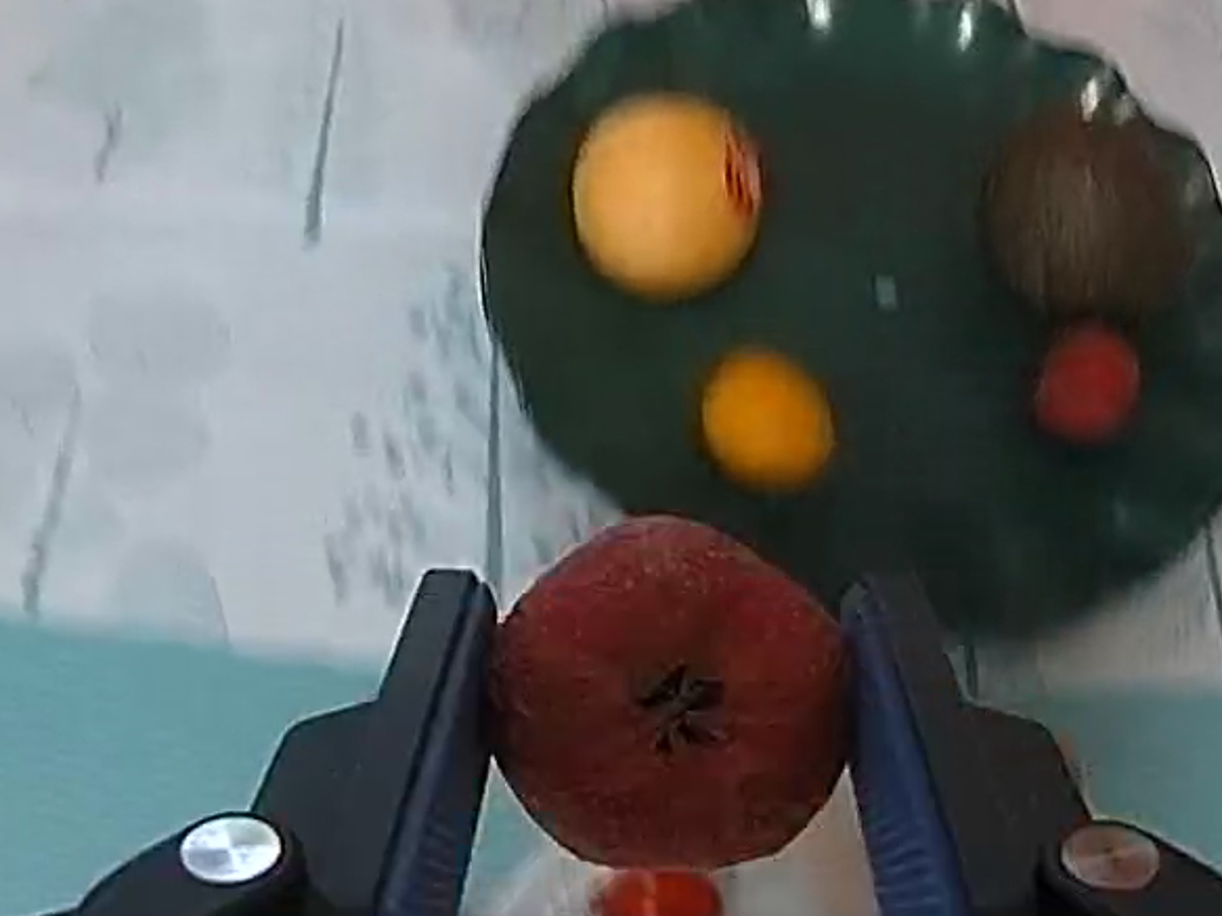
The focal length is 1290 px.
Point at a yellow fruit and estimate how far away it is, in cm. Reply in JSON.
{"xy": [667, 191], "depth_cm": 35.3}
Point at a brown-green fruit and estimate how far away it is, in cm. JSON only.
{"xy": [1086, 208], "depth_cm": 35.4}
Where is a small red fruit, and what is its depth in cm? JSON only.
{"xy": [1086, 384], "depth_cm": 34.8}
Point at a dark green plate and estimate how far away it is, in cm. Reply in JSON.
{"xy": [866, 543], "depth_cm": 34.0}
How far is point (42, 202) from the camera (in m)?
0.391
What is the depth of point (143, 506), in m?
0.336
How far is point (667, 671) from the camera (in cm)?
10.5
